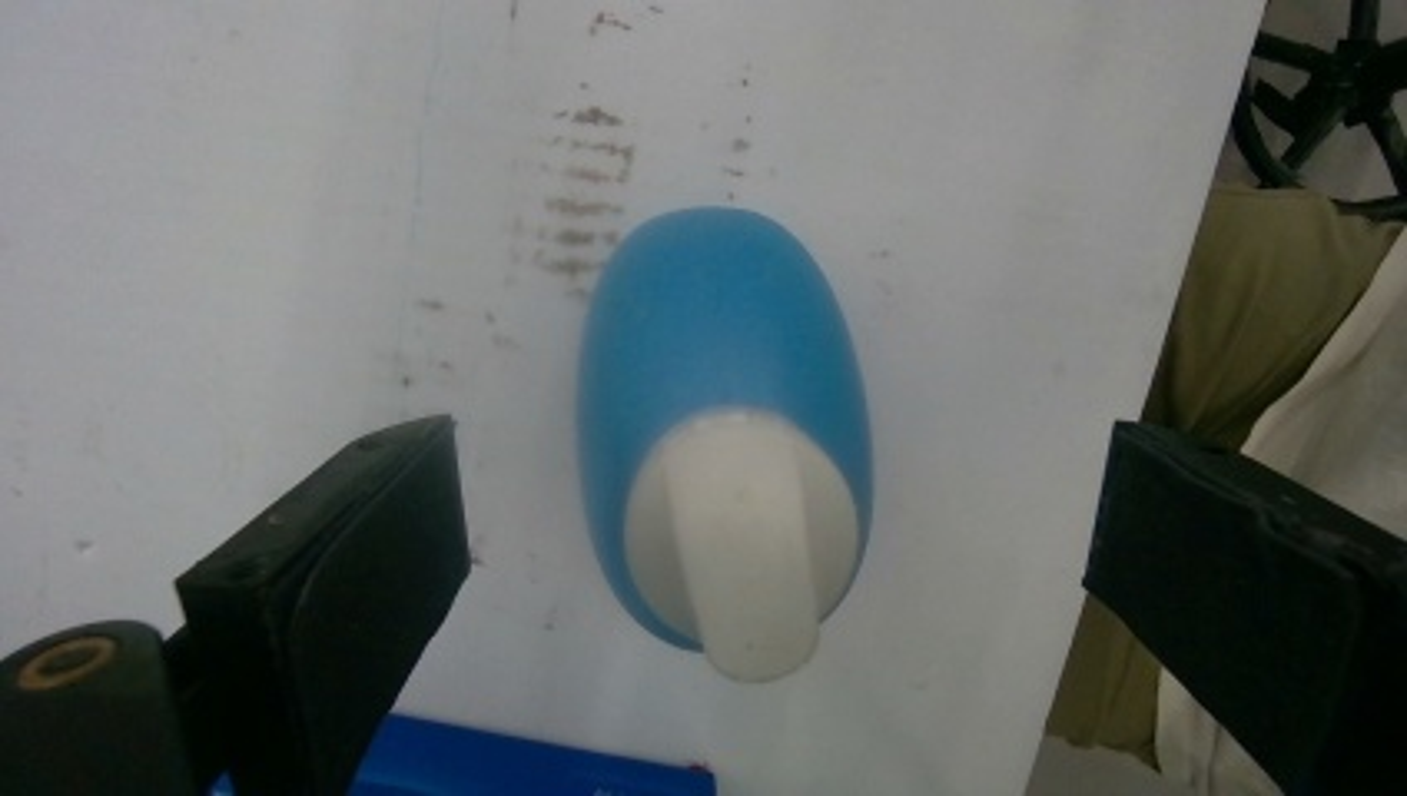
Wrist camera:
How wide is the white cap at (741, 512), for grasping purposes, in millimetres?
approx. 33 mm
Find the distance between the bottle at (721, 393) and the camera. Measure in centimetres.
approx. 11.3 cm
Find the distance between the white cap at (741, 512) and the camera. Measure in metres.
approx. 0.094 m
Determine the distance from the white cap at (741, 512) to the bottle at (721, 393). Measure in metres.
approx. 0.025 m
